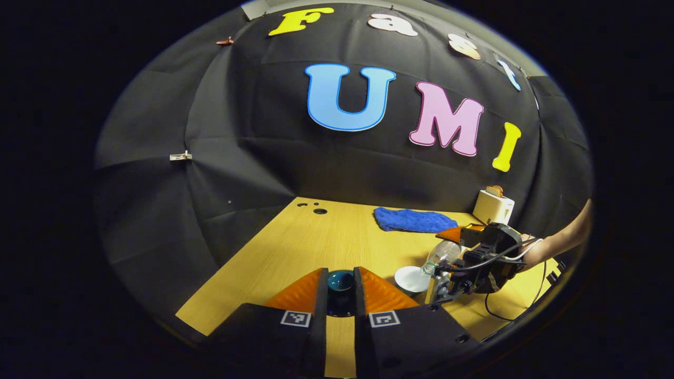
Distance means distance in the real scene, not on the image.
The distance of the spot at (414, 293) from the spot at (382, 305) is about 8.5 inches.
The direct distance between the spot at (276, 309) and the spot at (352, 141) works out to 24.3 inches.
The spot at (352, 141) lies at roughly 23.8 inches from the camera.
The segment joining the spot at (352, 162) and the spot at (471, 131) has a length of 22.9 inches.
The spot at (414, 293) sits 8.7 inches from the camera.
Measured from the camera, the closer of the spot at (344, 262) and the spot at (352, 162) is the spot at (344, 262).
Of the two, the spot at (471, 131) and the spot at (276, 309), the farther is the spot at (471, 131).
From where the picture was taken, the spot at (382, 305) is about 3.2 inches away.
